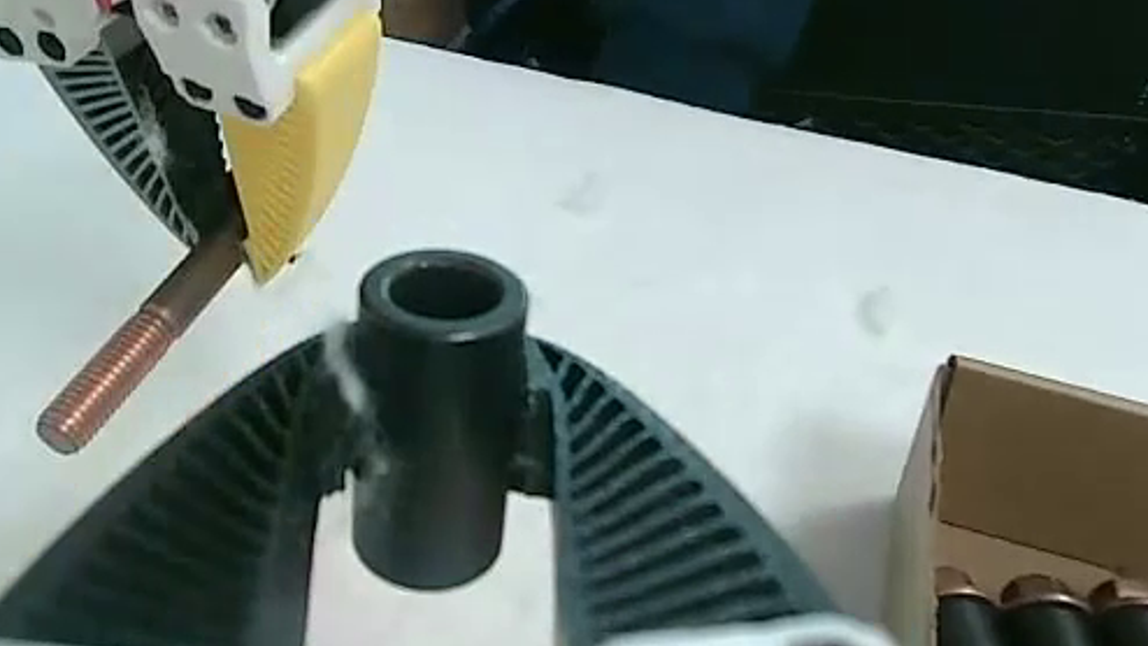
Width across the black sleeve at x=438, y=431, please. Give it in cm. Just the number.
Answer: 2.0
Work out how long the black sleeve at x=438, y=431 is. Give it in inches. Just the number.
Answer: 1.6
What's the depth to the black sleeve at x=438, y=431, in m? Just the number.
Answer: 0.119
